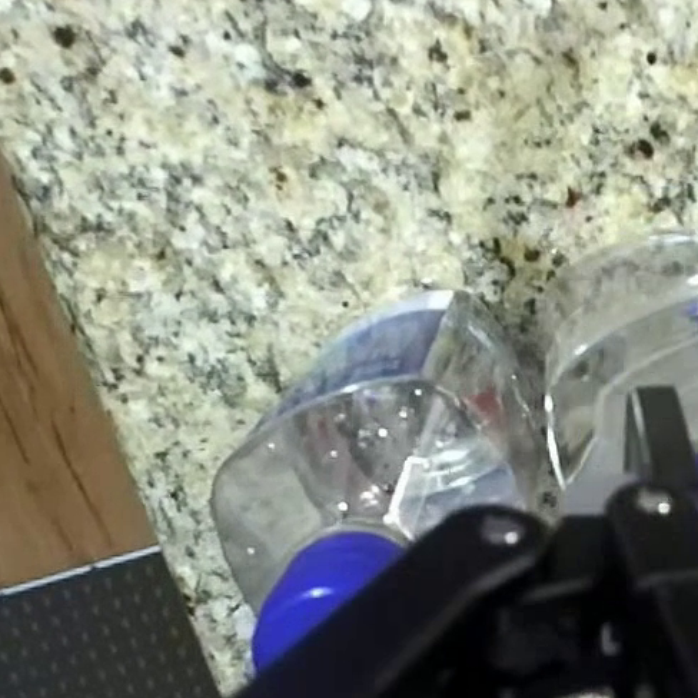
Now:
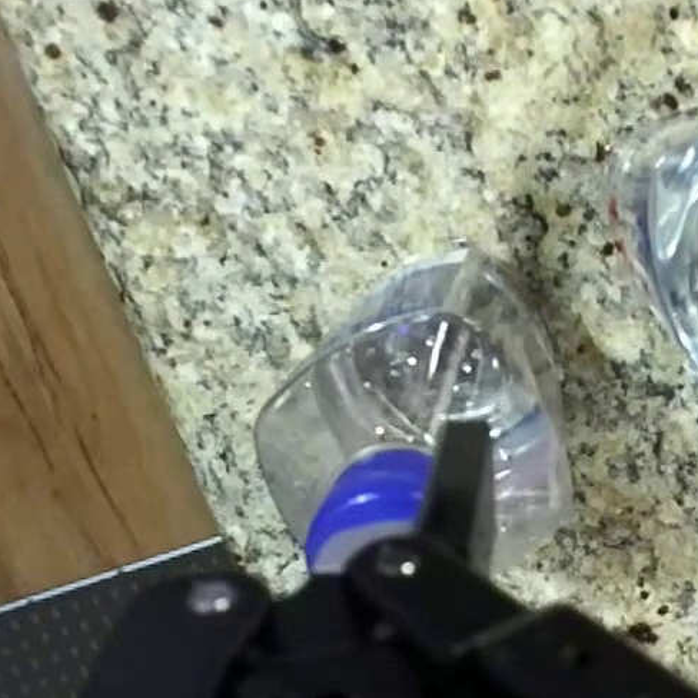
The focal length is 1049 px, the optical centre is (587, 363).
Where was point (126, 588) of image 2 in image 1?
[99, 582]
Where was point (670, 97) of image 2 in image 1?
[645, 144]
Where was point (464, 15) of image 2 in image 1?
[434, 52]
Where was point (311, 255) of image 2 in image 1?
[269, 293]
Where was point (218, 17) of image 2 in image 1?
[179, 47]
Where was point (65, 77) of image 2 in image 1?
[18, 103]
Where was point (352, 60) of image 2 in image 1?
[317, 95]
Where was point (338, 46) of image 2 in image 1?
[303, 80]
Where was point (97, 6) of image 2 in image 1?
[54, 31]
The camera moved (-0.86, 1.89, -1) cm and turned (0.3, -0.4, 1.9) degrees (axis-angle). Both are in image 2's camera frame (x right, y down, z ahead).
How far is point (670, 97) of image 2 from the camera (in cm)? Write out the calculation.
Match in image 1: (645, 144)
Lens distortion: small
With the camera's turn undone = (645, 144) rotated by (-0.3, 0.4, -1.9) degrees = (645, 148)
Shift in y = 148 - 97 = 51 px
Pixels from centre = 148 - 363 = -215 px
Depth = (focal length * move down - pixels from centre * move ahead) / shift = (1049 * 1.89 - (-215) * (-1)) / 51 = (1982.61 - 215) / 51 = 1767.61 / 51 = 34.7 cm
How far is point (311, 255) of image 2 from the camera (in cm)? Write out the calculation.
Match in image 1: (269, 293)
Lens distortion: small
With the camera's turn undone = (269, 293) rotated by (-0.3, 0.4, -1.9) degrees = (275, 309)
Shift in y = 309 - 255 = 54 px
Pixels from centre = 309 - 363 = -54 px
Depth = (focal length * move down - pixels from centre * move ahead) / shift = (1049 * 1.89 - (-54) * (-1)) / 54 = (1982.61 - 54) / 54 = 1928.61 / 54 = 35.7 cm
